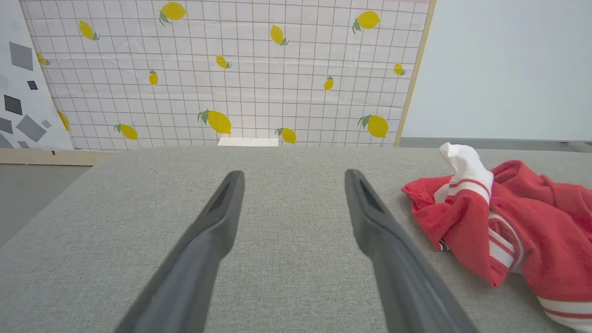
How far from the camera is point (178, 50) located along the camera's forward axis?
78.6 centimetres

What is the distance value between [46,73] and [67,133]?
0.741ft

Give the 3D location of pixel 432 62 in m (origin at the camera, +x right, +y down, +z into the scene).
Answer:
(0.556, -0.425, 1.046)

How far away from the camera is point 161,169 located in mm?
368

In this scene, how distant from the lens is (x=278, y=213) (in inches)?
11.33

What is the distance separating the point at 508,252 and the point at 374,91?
0.773m

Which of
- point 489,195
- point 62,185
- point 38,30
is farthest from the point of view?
point 62,185

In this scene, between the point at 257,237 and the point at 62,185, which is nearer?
the point at 257,237

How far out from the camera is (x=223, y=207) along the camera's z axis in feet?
0.278

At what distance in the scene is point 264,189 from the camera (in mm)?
325

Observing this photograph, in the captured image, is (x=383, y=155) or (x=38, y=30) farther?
(x=38, y=30)

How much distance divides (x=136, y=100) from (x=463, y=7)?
1.246 m

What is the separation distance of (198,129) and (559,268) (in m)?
0.956

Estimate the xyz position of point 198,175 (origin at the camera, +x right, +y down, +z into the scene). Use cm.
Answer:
(-13.6, 1.2, 35.1)

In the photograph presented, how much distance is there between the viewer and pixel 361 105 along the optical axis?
92.7 cm

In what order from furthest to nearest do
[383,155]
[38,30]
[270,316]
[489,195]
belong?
[38,30] > [383,155] > [489,195] > [270,316]

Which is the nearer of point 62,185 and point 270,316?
point 270,316

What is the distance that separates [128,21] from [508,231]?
992 millimetres

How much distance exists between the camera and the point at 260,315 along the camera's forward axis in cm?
19.5

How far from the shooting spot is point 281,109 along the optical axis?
91.5 centimetres

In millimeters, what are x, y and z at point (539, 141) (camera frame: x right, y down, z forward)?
(1220, -123, 1285)

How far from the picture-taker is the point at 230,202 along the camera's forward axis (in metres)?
0.087

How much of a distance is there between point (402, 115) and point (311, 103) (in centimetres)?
34.4
